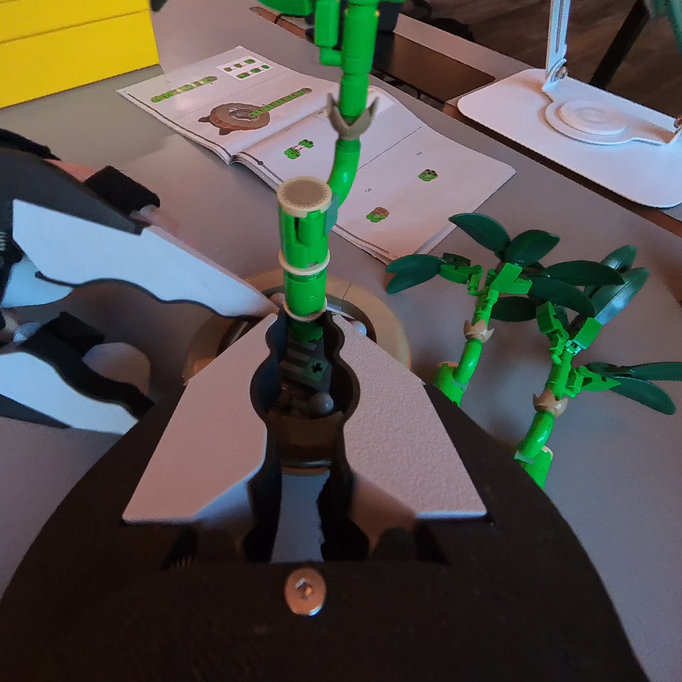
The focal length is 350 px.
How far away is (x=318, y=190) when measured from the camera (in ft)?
0.334

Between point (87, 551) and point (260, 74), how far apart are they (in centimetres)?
50.3

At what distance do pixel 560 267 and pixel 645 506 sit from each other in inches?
4.85

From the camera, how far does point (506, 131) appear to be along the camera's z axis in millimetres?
368

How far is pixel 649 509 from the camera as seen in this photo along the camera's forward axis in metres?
0.185

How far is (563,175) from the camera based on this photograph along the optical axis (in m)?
0.345

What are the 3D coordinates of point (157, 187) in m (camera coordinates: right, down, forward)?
(-0.158, -0.131, 0.289)

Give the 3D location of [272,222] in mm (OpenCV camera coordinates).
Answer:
(-57, -94, 277)

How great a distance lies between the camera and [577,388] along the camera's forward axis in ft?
0.610

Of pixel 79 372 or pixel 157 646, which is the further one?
pixel 79 372

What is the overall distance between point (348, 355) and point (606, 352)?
205 mm

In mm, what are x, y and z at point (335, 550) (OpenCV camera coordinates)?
(-4, 95, 159)

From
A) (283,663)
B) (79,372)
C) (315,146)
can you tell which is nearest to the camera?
(283,663)

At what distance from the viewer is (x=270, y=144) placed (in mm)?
306

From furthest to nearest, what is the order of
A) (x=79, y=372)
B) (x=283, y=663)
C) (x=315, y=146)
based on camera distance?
1. (x=315, y=146)
2. (x=79, y=372)
3. (x=283, y=663)

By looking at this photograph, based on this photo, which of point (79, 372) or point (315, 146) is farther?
point (315, 146)

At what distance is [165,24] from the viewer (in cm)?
47.9

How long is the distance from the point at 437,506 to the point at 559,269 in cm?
16.7

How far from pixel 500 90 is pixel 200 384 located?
1.591 feet

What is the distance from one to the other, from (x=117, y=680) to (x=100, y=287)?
247 mm

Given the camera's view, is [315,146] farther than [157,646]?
Yes

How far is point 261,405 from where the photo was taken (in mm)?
97

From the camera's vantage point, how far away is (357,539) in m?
0.163
